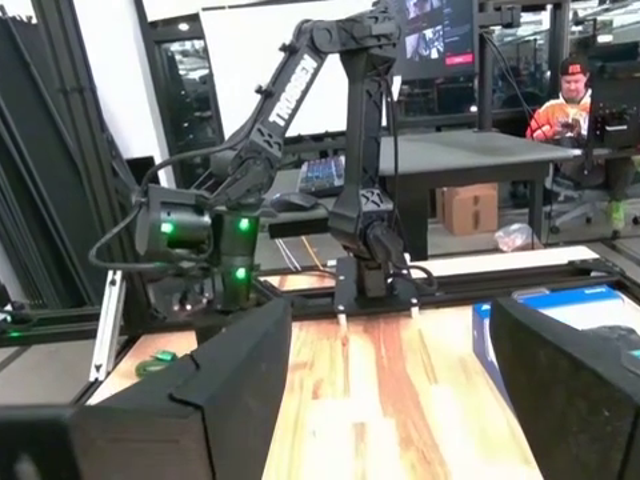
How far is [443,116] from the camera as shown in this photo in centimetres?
327.9

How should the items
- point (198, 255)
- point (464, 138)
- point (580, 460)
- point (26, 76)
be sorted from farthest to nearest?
point (26, 76), point (464, 138), point (198, 255), point (580, 460)

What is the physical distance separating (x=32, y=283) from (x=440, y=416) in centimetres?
293.1

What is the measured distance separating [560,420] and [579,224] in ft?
11.357

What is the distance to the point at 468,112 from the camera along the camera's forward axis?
10.666 ft

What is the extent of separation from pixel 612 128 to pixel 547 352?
225.6 centimetres

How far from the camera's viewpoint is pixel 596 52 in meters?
3.131

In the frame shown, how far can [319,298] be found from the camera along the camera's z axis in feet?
2.197

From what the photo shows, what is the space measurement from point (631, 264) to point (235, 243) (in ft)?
8.915

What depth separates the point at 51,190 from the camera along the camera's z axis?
257.3cm

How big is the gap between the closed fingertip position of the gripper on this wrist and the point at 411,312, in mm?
531

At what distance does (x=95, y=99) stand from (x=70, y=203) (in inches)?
95.88

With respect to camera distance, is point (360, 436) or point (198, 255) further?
point (198, 255)

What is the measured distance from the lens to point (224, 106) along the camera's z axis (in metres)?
3.132

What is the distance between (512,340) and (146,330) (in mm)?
653

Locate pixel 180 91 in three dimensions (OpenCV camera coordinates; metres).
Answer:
(-1.089, -1.171, 3.481)

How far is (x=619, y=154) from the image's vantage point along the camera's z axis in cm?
189.9

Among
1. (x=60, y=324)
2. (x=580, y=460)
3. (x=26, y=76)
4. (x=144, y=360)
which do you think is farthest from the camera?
(x=26, y=76)

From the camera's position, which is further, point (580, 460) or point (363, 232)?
point (363, 232)

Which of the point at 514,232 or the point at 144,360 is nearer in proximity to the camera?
the point at 144,360

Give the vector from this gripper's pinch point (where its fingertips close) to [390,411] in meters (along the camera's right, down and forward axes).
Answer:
(0.053, 0.158, 0.331)

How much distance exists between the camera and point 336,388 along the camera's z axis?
485 millimetres

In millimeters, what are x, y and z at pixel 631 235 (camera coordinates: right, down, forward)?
(2146, -31, 2789)

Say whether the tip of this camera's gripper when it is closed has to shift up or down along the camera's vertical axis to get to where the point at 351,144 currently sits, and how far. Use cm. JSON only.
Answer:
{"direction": "up", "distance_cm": 14.9}

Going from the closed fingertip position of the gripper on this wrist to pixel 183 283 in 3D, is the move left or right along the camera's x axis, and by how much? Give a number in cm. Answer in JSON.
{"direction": "left", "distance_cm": 15.9}

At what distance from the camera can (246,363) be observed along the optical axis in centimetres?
7.4

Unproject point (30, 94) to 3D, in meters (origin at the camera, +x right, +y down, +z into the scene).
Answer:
(-1.591, -0.804, 2.488)
